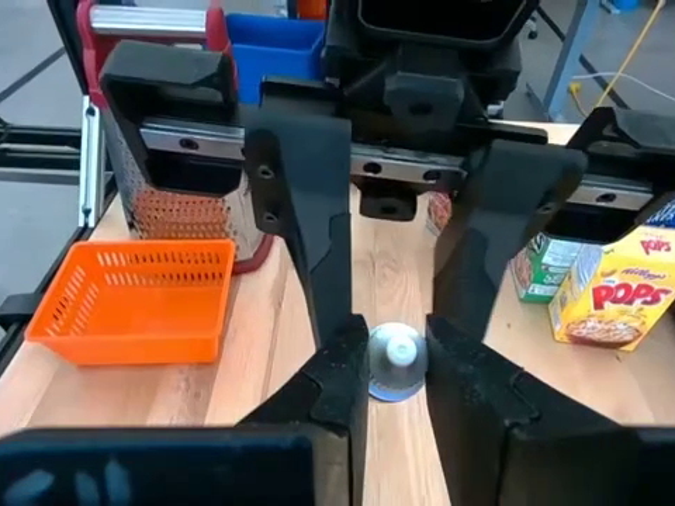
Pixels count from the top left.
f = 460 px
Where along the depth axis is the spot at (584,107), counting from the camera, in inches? 99.9 in
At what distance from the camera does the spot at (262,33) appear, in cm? 228.2 cm
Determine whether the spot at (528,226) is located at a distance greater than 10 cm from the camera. Yes
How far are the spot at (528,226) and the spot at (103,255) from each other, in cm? 40.8 cm
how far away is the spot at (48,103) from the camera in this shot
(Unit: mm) 2539 mm
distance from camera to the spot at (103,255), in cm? 43.4 cm
